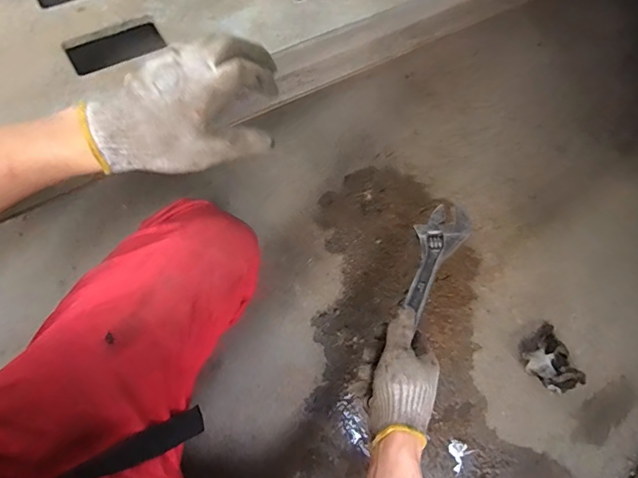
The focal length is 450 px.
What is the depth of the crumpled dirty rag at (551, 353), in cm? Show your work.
Edge pixels: (543, 321), (584, 384)
Actual size ≈ 13.6 cm
Size in the image = √((584 − 543)² + (384 − 321)²) = 75 px
Distance = focal length × actual size / size in the image = 450 × 13.6 / 75 = 81.6 cm
